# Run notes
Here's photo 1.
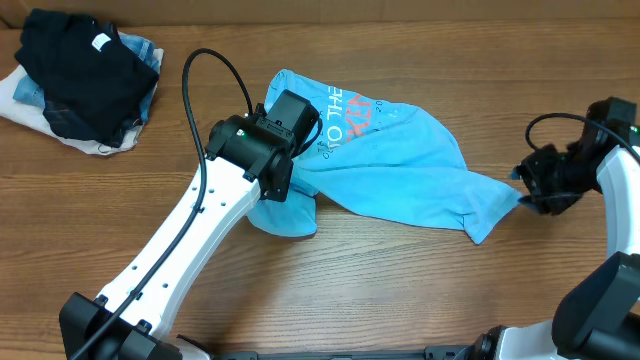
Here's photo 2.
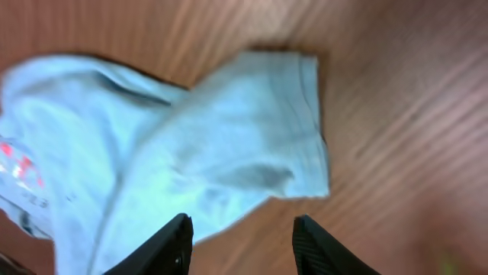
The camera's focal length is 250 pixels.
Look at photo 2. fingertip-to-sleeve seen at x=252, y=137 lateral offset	Right: 8 millimeters.
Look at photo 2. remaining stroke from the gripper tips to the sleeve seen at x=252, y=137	112 millimeters.
